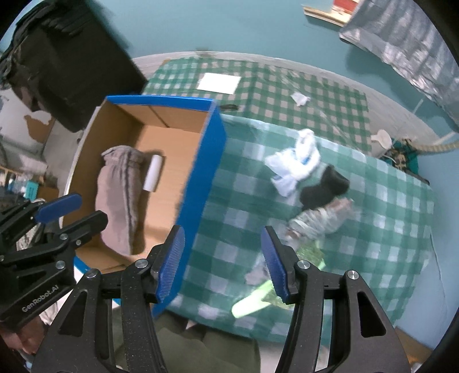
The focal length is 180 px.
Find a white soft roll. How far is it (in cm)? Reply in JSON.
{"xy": [152, 178], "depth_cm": 30.5}
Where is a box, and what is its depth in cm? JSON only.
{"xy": [182, 128], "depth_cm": 32.1}
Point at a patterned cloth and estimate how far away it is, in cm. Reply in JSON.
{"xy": [335, 113], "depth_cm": 61.6}
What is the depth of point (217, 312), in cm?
25.2
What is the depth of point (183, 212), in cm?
19.6
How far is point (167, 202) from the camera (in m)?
0.304
